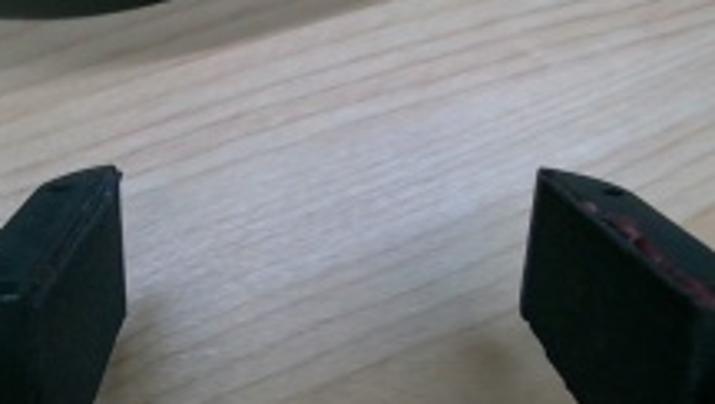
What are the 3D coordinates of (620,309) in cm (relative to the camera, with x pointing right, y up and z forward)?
(2.7, -1.1, 8.0)

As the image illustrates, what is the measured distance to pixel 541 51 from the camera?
146 mm

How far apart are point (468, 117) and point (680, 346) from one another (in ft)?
0.23

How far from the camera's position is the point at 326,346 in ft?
0.36

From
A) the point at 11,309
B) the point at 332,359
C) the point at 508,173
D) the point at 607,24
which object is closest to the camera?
the point at 11,309

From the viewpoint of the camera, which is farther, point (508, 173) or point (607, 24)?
point (607, 24)

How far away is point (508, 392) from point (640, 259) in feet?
0.14

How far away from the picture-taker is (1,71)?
4.93 inches

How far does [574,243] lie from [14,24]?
0.354 feet

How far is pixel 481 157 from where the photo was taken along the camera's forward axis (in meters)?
0.13

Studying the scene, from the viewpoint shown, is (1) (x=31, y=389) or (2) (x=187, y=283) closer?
(1) (x=31, y=389)

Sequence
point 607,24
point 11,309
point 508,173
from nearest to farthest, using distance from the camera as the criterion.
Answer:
point 11,309 → point 508,173 → point 607,24

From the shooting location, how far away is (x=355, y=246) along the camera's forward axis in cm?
11.9

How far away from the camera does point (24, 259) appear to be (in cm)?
6.8

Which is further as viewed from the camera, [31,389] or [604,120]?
[604,120]

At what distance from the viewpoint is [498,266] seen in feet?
0.40

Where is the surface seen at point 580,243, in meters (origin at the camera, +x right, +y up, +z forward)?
(0.025, -0.005, 0.086)

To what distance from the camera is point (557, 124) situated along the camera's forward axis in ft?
0.45

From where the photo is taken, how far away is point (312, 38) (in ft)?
0.46

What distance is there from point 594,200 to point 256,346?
0.05 meters

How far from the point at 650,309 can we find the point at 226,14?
96 mm

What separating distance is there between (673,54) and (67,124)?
0.12 metres

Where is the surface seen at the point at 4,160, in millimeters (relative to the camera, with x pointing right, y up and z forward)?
(-61, 7, 117)
